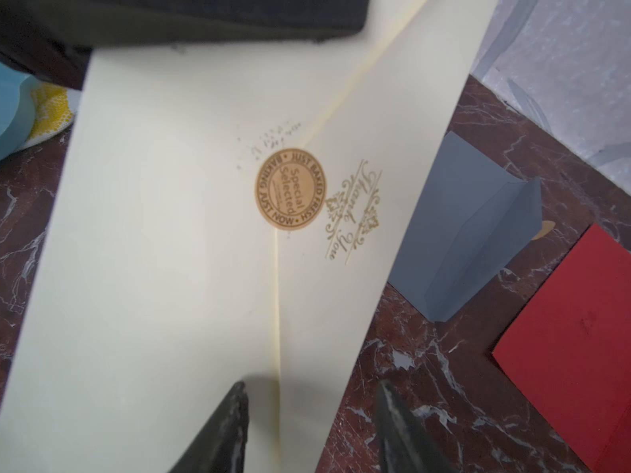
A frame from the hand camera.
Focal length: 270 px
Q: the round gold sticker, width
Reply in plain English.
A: The round gold sticker measures 1 in across.
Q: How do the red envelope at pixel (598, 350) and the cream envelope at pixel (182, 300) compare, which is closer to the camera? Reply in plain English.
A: Between the red envelope at pixel (598, 350) and the cream envelope at pixel (182, 300), the one that comes first in depth is the cream envelope.
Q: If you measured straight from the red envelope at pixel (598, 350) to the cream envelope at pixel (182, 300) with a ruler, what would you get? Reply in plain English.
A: distance from the red envelope at pixel (598, 350) to the cream envelope at pixel (182, 300) is roughly 15 in
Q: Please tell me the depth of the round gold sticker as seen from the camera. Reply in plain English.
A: Relative to the camera, the round gold sticker sits at a depth of 3 in.
